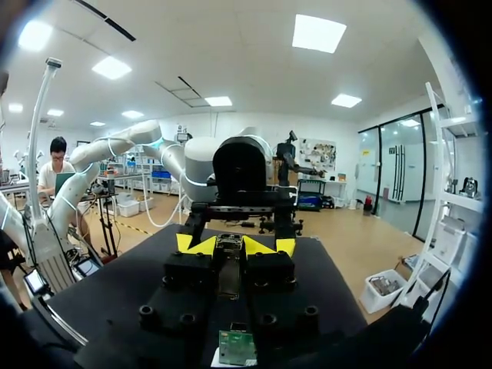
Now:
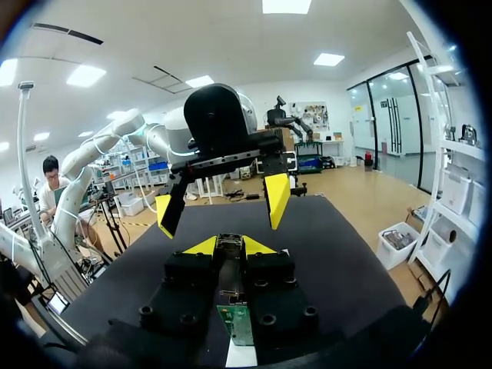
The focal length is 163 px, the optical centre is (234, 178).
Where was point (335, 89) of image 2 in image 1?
[347, 131]
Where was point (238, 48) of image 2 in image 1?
[262, 76]
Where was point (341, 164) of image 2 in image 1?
[341, 205]
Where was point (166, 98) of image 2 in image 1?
[183, 110]
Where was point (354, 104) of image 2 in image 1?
[363, 148]
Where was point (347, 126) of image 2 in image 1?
[352, 168]
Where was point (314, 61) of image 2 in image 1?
[331, 100]
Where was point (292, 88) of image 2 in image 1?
[306, 124]
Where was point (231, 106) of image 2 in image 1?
[258, 165]
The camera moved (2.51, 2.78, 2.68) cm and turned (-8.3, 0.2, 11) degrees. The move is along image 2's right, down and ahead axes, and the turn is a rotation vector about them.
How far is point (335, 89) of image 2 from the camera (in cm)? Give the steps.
Match in image 1: (347, 131)
Lens distortion: too large to triangulate
Depth ≈ 340.4 cm
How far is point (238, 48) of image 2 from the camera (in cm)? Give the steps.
Match in image 1: (262, 76)
Lens distortion: too large to triangulate
Depth ≈ 211.4 cm
